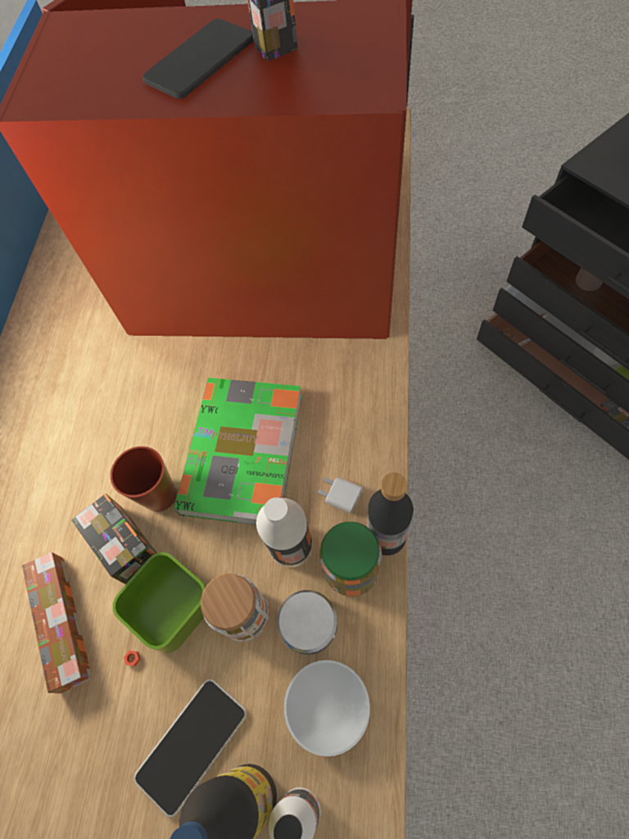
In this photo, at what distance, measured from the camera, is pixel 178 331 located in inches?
42.31

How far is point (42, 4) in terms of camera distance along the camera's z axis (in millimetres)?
2759

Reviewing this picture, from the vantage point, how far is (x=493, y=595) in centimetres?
159.7

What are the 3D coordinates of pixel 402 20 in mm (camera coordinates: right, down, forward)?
(111, -502, 730)

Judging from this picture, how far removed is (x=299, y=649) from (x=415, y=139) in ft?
7.391

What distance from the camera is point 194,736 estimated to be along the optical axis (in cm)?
78.2

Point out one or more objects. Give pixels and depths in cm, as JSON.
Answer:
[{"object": "bottle", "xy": [285, 532], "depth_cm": 75.4}, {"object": "box", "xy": [114, 538], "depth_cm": 84.5}]

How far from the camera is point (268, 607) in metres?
0.845

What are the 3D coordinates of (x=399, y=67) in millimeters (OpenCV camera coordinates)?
(101, -418, 689)

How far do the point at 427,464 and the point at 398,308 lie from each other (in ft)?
2.634

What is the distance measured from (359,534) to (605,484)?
123.2cm

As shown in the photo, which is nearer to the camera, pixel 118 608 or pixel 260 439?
pixel 118 608

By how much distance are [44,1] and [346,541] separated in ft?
10.525

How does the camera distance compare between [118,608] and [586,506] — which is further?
[586,506]

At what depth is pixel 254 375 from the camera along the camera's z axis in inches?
40.91

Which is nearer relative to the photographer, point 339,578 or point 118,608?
point 339,578

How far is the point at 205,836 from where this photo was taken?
0.497 metres

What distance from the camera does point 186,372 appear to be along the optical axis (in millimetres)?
1052
